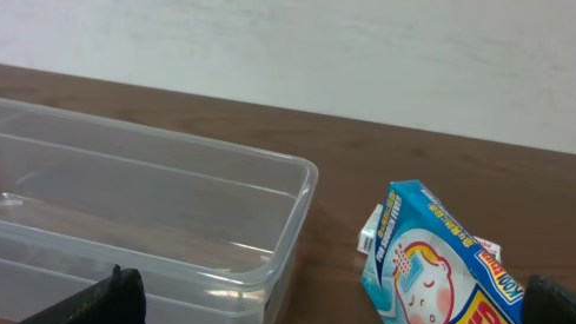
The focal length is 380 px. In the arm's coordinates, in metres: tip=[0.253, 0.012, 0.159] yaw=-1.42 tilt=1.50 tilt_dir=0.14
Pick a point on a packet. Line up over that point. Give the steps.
Packet: pixel (447, 296)
Where the gripper would land: below the picture
Gap right in the picture ~ 0.074 m
Gap up in the picture ~ 0.092 m
Picture right, in the arm's axes = (cos(yaw), sin(yaw)) = (cos(-1.42), sin(-1.42)) = (0.150, -0.989)
Picture up, in the arm's axes = (-sin(yaw), cos(yaw)) = (0.989, 0.150)
Move = gap right * picture right + gap up * picture up = 0.074 * (0.150, -0.989) + 0.092 * (0.989, 0.150) = (0.102, -0.059) m
Goal = tip + move = (0.253, 0.012) + (0.102, -0.059) = (0.355, -0.047) m
Length of the move = sqrt(0.102**2 + (-0.059)**2) = 0.118 m
Lined up to begin with (within 0.02 m)? 0.118 >= 0.02, so no
